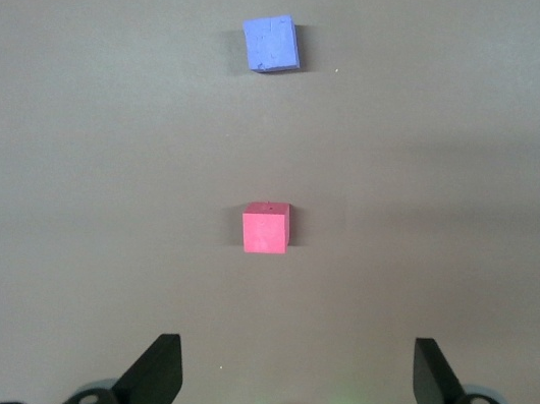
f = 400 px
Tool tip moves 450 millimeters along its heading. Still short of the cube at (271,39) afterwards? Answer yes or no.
no
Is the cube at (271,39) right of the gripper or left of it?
left
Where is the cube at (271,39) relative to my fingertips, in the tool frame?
55 millimeters left, 248 millimeters up, 352 millimeters forward
